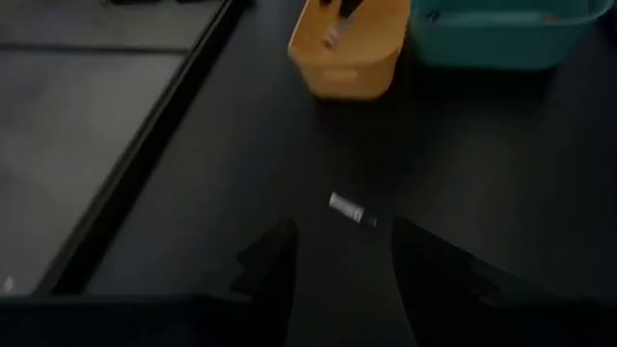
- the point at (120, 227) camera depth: 31.6 cm
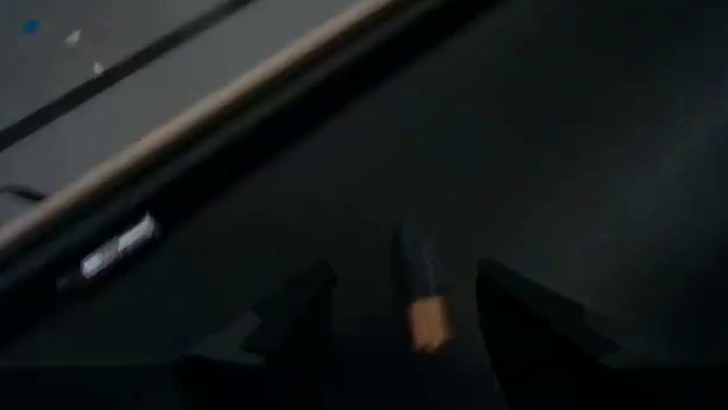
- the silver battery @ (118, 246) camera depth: 15.8 cm
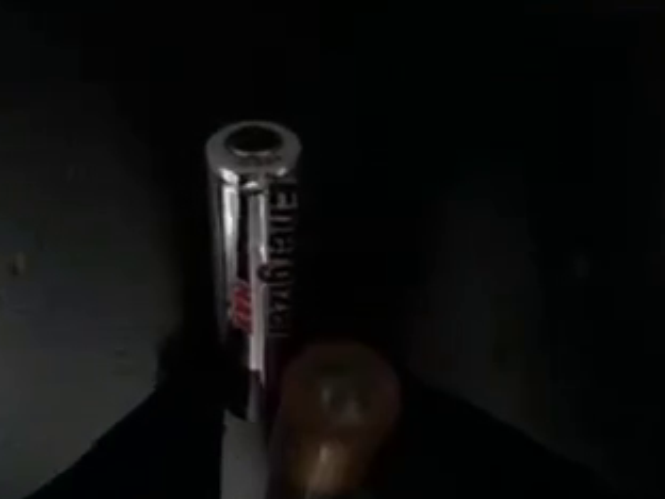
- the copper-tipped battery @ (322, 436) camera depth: 8.4 cm
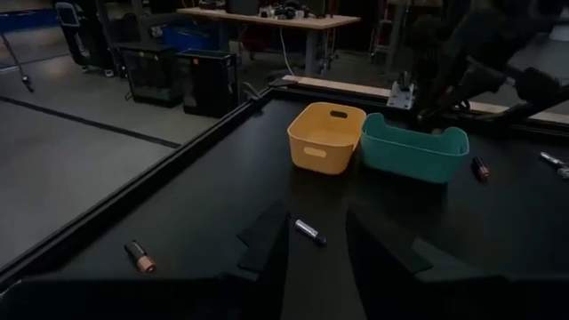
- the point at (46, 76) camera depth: 337.7 cm
